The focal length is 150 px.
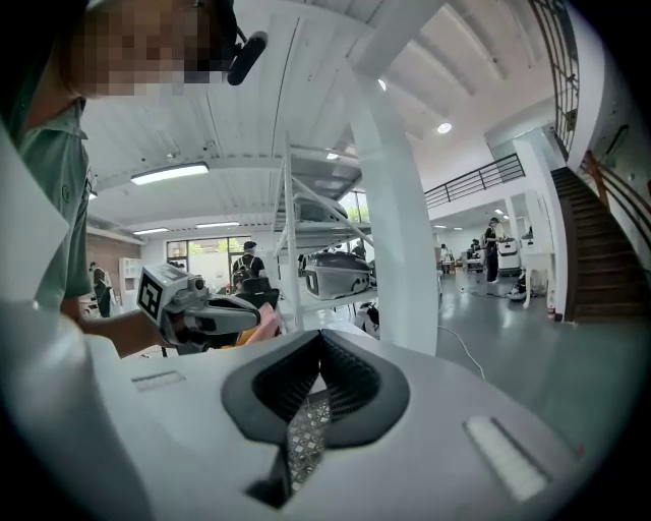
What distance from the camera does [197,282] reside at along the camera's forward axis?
22.6 cm

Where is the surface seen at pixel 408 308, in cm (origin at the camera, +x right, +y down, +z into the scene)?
(38.8, 23.1, 62.6)

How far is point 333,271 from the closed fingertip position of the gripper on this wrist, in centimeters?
76.3

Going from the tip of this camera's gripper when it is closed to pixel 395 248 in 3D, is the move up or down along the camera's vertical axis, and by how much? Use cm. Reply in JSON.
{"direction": "up", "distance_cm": 9.6}

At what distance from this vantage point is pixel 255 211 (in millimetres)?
3924

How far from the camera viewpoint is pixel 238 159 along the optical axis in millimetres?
2030

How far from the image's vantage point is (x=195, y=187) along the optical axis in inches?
97.67

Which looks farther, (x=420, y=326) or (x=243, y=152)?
(x=243, y=152)

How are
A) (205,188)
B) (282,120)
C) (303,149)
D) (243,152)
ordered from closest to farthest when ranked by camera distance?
(303,149)
(282,120)
(243,152)
(205,188)

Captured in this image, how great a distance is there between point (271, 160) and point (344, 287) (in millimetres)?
2405

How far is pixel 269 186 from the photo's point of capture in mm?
3086

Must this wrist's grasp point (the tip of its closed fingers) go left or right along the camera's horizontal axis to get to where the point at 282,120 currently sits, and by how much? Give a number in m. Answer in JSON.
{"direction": "left", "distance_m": 0.495}

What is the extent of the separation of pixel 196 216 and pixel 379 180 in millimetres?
4712

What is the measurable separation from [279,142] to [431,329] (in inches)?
105.99

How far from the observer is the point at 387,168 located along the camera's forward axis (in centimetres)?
66.9

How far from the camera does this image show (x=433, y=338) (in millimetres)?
670

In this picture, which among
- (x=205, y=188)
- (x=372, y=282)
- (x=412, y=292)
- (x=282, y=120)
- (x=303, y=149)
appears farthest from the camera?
(x=205, y=188)

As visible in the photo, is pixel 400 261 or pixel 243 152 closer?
pixel 400 261

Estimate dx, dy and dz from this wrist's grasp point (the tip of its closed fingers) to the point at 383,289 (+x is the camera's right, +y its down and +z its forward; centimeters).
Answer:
(33.1, 11.4, 66.6)

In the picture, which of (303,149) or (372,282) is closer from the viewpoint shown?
(303,149)

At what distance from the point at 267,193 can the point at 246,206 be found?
0.860 metres

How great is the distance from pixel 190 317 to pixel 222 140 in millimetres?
2537

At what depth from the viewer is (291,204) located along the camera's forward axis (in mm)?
772

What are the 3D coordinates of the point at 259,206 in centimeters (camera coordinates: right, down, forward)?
(-170.9, -141.6, 393.6)

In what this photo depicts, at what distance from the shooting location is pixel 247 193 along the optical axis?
126.14 inches

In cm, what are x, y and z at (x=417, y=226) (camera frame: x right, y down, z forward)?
(46.5, -15.3, 67.7)

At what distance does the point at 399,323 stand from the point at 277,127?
2436 mm
